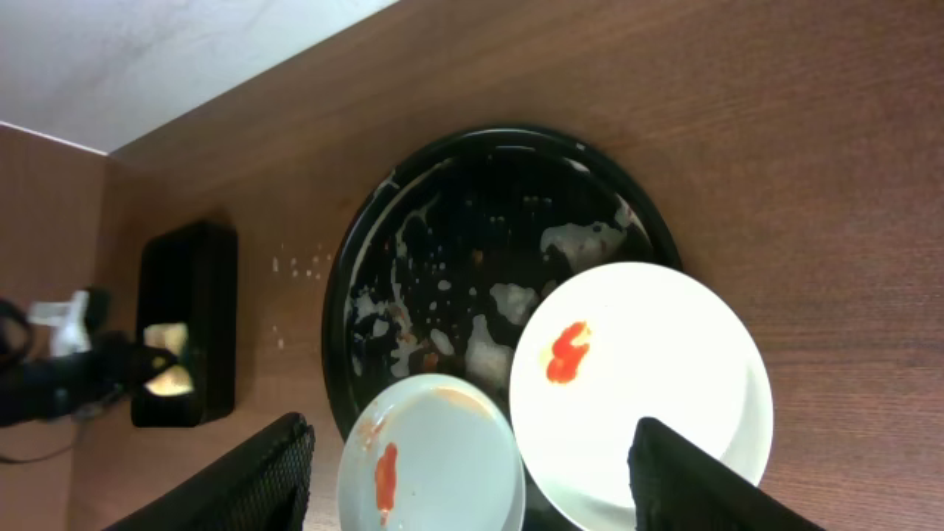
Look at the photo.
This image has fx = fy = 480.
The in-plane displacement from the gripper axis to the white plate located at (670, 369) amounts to 14.1 centimetres right and 13.5 centimetres down.
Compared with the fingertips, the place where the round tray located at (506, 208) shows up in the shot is higher.
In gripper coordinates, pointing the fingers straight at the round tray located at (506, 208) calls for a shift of 3.3 centimetres right and 6.4 centimetres down.
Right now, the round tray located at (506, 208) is 35.4 centimetres from the gripper tips.
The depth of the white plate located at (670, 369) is 33.5 centimetres.
